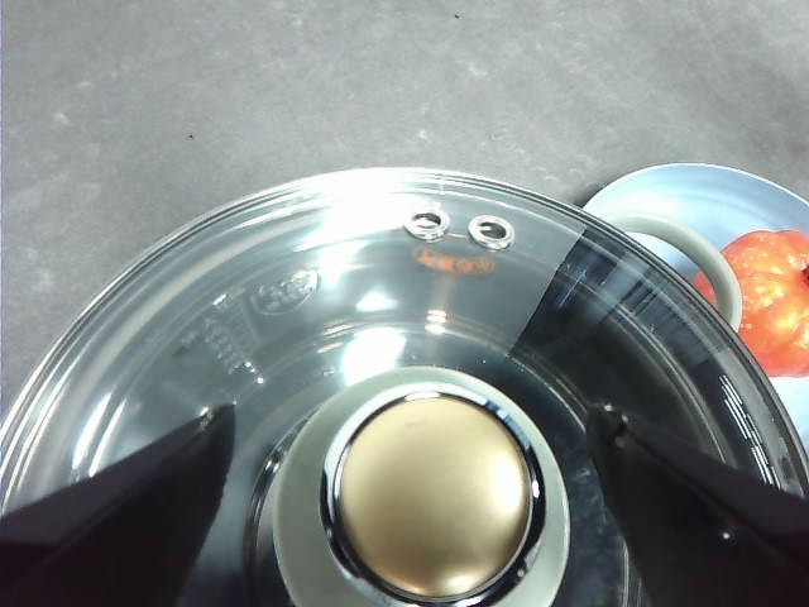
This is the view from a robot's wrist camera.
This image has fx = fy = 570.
How far to go forward till I'm level with the handle?
A. 7.5 centimetres
B. 18.8 centimetres
C. 4.7 centimetres
D. 11.9 centimetres
Answer: D
Fingertips: closer than 20 centimetres to the lid @ column 287, row 306?
A. No
B. Yes
Answer: B
Which way must you shift to be aligned with the handle: left or right?
A. right
B. left
Answer: A
